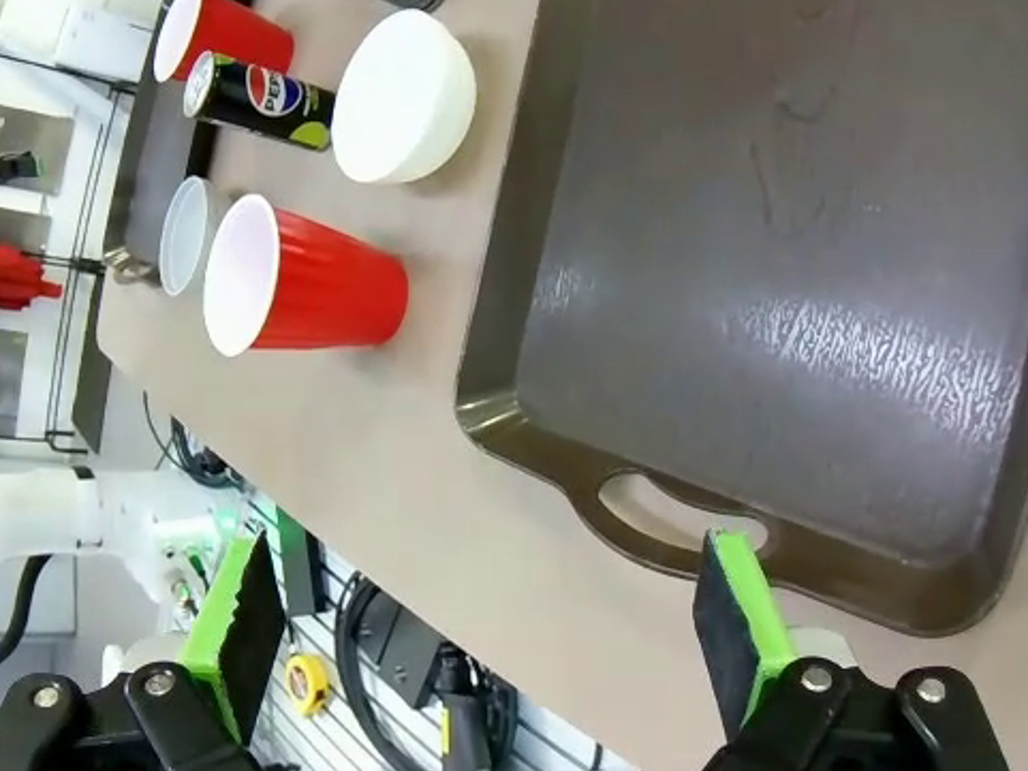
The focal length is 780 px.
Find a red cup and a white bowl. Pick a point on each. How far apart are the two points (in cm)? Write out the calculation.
Red cup: at (291, 282), depth ~ 43.2 cm
White bowl: at (407, 90), depth ~ 46.6 cm
Difference in the image plane ~ 13.7 cm
Depth difference = 46.6 - 43.2 = 3.4 cm
Straight-line distance = sqrt(difference in the image plane**2 + depth difference**2) = sqrt(13.7**2 + 3.4**2) = 14.1 cm
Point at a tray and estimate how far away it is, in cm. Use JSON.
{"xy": [787, 255], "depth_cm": 30.8}
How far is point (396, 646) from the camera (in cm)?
67.8
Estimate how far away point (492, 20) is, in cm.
47.5
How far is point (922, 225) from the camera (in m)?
0.26
